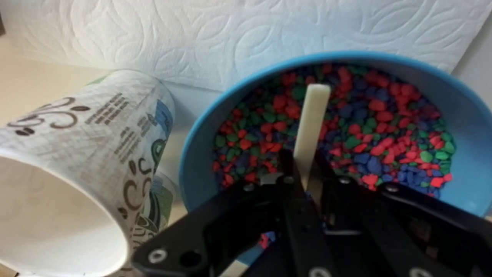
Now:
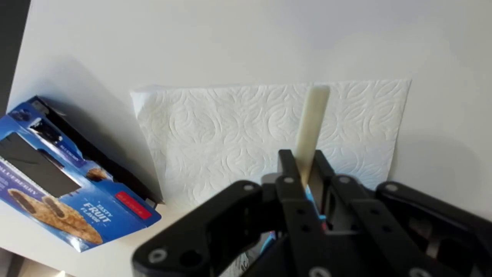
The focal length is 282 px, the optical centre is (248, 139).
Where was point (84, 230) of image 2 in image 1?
out of view
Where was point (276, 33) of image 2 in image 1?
out of view
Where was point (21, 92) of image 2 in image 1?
out of view
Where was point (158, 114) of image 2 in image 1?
out of view
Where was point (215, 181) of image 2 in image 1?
out of view
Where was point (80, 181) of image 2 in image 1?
out of view
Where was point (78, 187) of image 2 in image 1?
out of view
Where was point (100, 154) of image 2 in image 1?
out of view
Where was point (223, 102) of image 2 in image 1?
out of view
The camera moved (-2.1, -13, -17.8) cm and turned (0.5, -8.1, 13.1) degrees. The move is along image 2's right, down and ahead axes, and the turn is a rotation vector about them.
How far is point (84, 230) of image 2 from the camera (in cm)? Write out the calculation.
Match in image 1: out of view, so can't triangulate
Estimated depth ≈ 36.4 cm
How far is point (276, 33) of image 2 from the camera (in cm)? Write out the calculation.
Match in image 1: out of view, so can't triangulate
Estimated depth ≈ 24.6 cm
